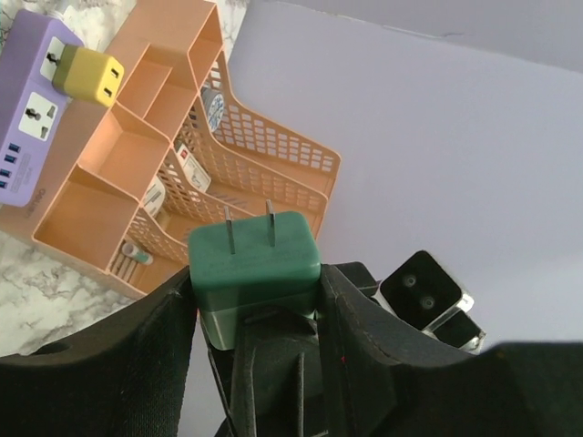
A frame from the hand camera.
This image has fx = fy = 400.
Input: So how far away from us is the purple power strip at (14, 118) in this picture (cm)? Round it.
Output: 30 centimeters
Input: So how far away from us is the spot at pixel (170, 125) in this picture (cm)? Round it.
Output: 46 centimeters
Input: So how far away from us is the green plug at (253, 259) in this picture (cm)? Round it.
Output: 12 centimeters
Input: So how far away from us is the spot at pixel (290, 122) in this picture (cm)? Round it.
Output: 81 centimeters
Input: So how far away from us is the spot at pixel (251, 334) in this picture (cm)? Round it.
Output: 12 centimeters
